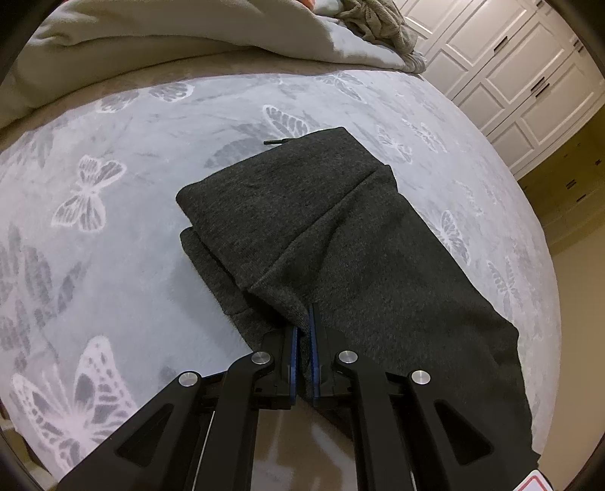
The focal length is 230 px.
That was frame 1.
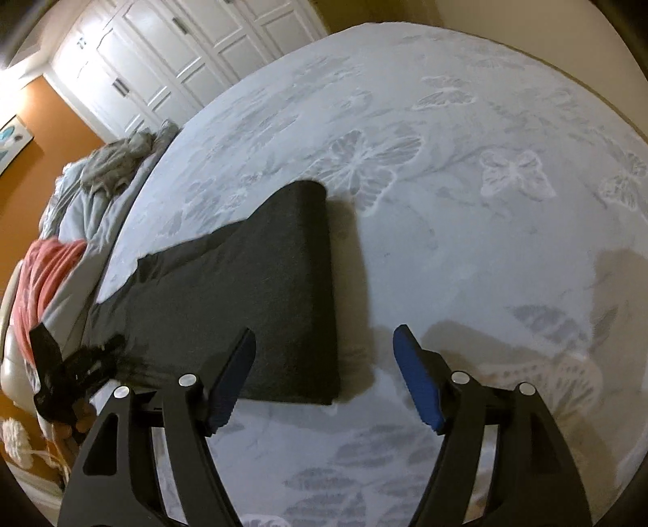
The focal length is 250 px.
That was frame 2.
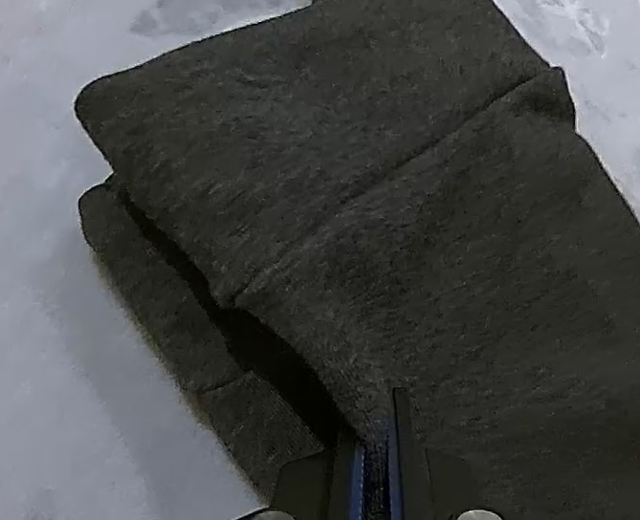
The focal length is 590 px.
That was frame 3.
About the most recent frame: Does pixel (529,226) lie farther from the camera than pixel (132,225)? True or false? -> true
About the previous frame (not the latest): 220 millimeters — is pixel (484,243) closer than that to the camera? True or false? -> true
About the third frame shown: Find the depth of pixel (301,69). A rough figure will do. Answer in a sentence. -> It's roughly 136 millimeters from the lens.
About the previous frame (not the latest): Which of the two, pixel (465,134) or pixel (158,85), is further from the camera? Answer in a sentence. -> Pixel (158,85) is more distant.
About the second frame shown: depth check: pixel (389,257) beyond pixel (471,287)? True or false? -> true
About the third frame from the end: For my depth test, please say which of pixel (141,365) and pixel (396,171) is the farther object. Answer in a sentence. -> The more distant is pixel (396,171).
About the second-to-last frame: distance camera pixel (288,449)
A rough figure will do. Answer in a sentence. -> Pixel (288,449) sits about 124 millimeters away.
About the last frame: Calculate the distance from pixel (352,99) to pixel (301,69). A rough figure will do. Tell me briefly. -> Just about 14 millimeters.
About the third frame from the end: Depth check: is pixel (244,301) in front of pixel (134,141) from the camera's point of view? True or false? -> true
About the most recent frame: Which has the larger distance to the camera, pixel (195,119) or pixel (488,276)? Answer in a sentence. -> Pixel (488,276) is the farther one.
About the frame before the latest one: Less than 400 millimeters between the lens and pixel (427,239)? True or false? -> true
